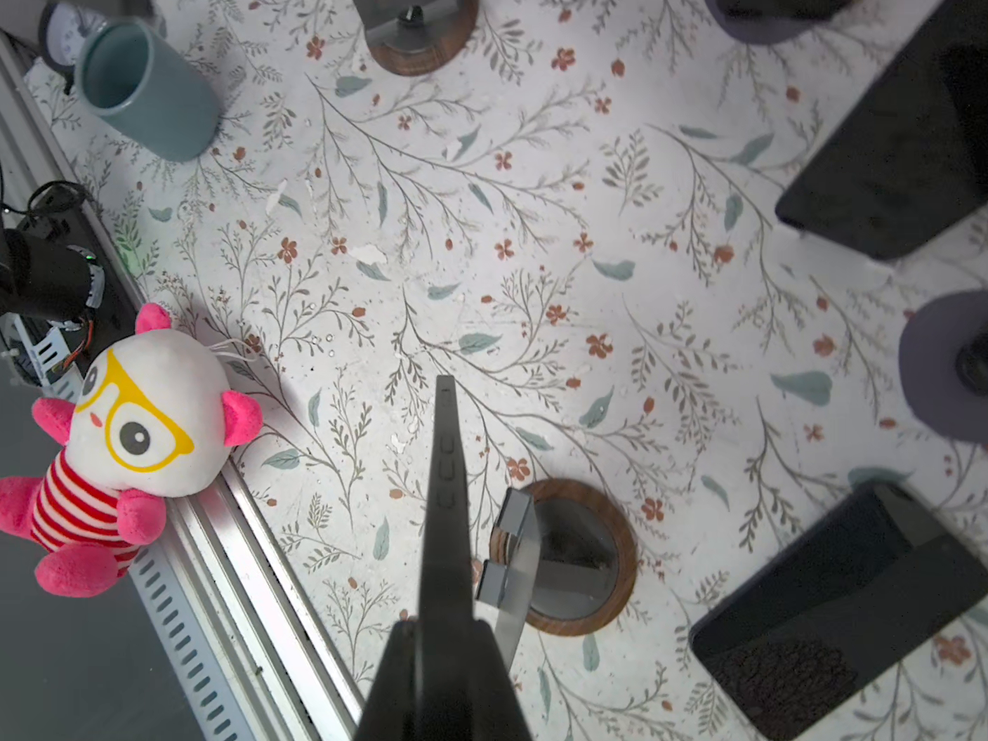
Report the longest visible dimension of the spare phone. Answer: Approximately 14.8 cm.
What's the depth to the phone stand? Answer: Approximately 28.9 cm.
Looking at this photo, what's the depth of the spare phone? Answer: Approximately 26.5 cm.
